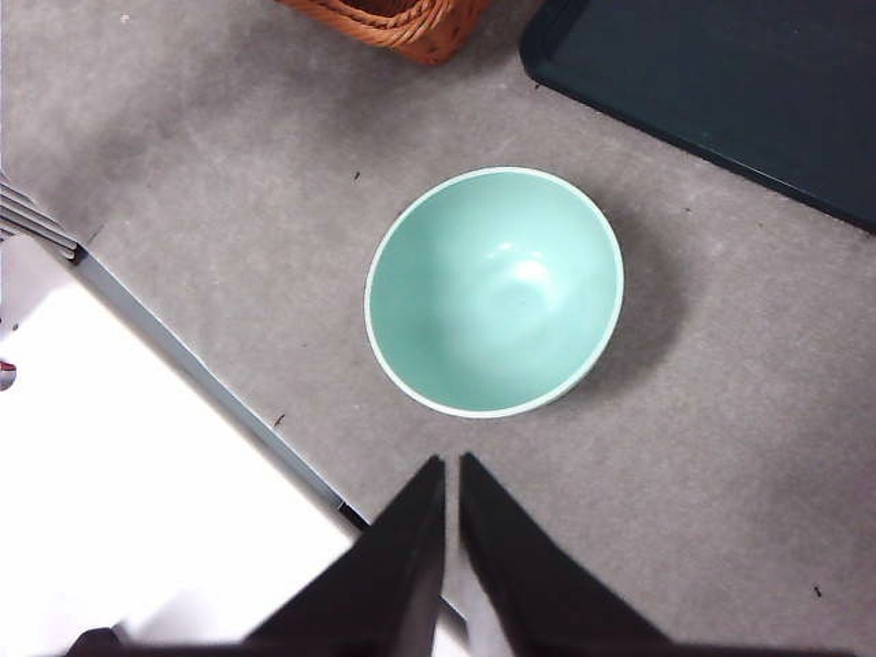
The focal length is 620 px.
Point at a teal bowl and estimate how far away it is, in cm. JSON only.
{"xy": [494, 288], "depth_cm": 33.3}
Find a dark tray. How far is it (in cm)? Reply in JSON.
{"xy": [758, 85], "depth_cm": 31.8}
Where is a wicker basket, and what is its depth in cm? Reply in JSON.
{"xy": [427, 30], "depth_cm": 33.3}
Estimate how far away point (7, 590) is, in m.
0.385
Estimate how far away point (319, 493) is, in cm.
33.8
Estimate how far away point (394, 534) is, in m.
0.089
